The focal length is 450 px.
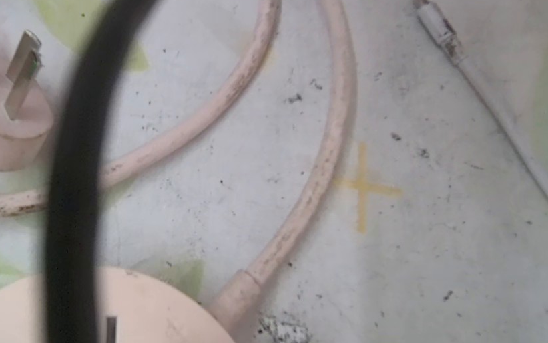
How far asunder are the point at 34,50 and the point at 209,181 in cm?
7.1

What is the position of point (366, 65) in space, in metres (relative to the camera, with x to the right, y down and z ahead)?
(0.035, -0.039, 0.199)

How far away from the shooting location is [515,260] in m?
0.186

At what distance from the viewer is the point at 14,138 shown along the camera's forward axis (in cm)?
12.4

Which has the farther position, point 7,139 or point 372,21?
point 372,21

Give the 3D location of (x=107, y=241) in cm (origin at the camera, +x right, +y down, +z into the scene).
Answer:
(-5.7, 2.2, 14.4)

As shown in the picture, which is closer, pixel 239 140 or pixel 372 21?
pixel 239 140

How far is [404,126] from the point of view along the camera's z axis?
0.634 ft

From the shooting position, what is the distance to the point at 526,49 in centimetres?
22.4

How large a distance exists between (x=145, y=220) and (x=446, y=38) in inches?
5.50

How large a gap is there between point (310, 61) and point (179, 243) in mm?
89

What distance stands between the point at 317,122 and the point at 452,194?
0.185 feet

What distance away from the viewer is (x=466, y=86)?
209 mm

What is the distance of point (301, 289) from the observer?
0.519 feet

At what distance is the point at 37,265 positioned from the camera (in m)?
0.121

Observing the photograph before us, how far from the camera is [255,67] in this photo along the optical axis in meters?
0.182

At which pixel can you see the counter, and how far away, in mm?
[447,274], 176 mm
